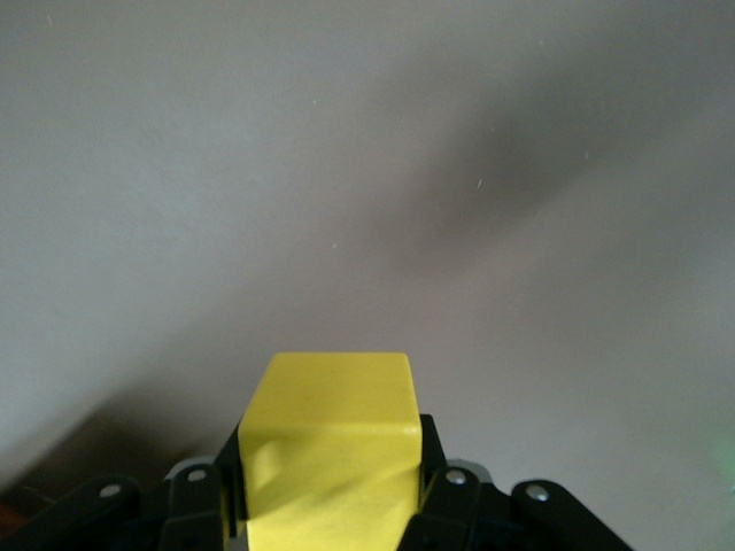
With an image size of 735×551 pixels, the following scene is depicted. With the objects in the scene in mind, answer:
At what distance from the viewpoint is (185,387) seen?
0.42m

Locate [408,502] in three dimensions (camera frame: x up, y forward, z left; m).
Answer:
(-0.062, 0.122, -0.010)

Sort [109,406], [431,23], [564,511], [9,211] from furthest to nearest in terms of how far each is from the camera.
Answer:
[109,406] > [9,211] > [431,23] > [564,511]

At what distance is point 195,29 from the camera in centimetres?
31.4

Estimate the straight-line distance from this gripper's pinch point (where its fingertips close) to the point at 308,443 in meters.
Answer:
0.05

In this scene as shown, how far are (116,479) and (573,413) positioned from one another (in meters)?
0.45

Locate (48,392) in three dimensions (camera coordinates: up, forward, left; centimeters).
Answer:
(-10.8, 41.6, 30.4)

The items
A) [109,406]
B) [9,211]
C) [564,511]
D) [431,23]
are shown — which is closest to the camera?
[564,511]

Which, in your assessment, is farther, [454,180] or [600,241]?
[600,241]

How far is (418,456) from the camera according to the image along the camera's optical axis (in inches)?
4.71

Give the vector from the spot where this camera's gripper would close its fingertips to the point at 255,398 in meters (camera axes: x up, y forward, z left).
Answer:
(0.024, -0.034, 0.023)

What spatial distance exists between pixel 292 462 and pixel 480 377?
0.34 metres

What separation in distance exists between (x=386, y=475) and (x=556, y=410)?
0.39 m

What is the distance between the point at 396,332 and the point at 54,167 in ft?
1.02

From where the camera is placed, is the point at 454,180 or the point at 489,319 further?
the point at 489,319

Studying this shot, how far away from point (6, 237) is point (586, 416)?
22.07 inches

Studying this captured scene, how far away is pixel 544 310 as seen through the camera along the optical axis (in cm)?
41.0

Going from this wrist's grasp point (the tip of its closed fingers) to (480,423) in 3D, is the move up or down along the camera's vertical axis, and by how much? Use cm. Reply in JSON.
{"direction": "down", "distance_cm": 9.0}

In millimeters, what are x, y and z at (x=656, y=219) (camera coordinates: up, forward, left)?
(50, 383, -249)

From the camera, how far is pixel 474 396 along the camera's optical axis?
0.44m

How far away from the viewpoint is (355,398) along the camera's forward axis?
5.09 inches

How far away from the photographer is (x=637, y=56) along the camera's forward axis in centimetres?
33.4

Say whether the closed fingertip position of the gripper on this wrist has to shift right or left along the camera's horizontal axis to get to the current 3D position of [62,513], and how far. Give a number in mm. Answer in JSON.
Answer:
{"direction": "left", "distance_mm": 59}

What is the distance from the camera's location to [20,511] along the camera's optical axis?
0.47m

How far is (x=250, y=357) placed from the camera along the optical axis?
0.41 metres

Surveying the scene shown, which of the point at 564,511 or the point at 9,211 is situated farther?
the point at 9,211

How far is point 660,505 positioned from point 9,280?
28.01 inches
